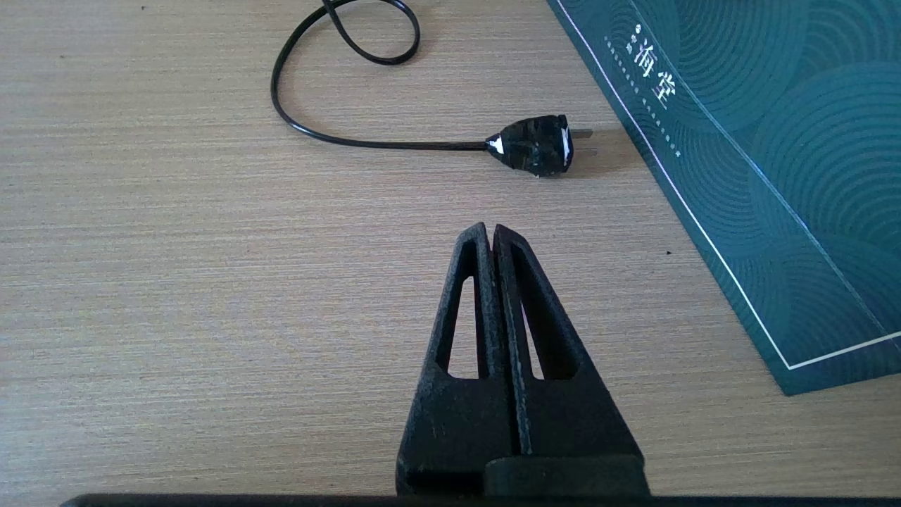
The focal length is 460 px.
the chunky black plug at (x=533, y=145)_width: 3.1cm
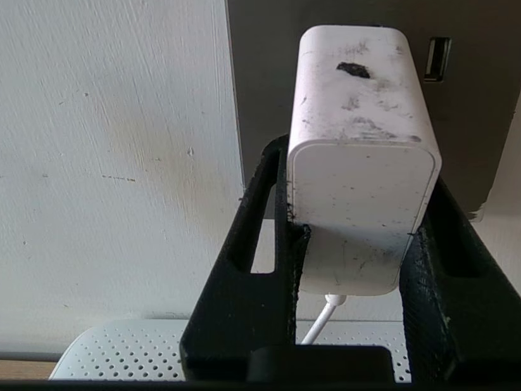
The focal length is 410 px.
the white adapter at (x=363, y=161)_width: 3.1cm
